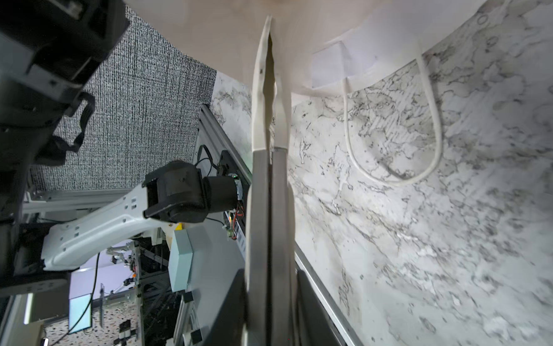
The spot at (408, 80) is more remote from the camera than the spot at (85, 8) by 0.060 meters.
Along the camera's viewing axis, the spot at (243, 302) is 0.074 meters out.
The spot at (422, 254) sits 0.168 meters from the camera.
In the real scene, the spot at (422, 254) and the spot at (230, 161) are separated by 0.340 meters, point to point.
The camera is separated from the spot at (230, 161) by 0.425 meters.
